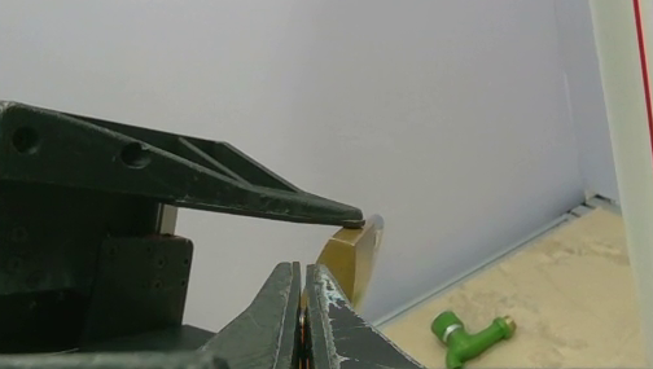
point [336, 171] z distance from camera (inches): 31
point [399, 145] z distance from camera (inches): 32
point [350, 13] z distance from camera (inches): 29
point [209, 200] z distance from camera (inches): 7
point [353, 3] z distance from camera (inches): 29
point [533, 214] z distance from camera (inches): 37
